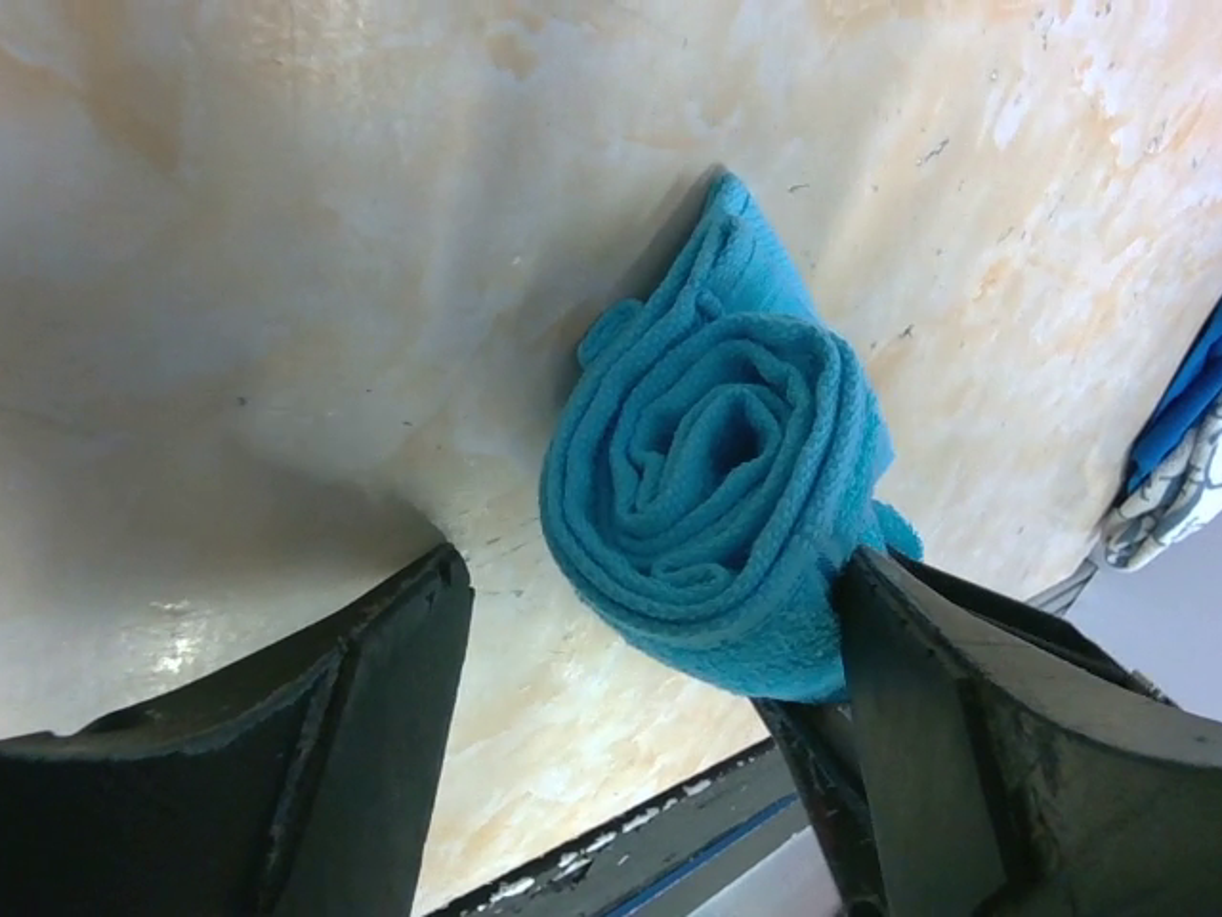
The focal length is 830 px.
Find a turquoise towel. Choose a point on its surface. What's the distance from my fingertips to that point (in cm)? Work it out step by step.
Where the fingertips would meet: at (647, 566), depth ≈ 14.9 cm
Turquoise towel: at (720, 449), depth ≈ 13.4 cm
Forward = object depth − fingertip depth = 13.4 − 14.9 = -1.5 cm
Right of the fingertips ≈ 1.2 cm
Down from the fingertips ≈ -2.1 cm
Total distance = √(forward² + right² + down²) = √((-1.5)² + 1.2² + (-2.1)²) = 2.8 cm
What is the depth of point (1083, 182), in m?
0.25
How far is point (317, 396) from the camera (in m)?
0.11
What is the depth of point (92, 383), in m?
0.09
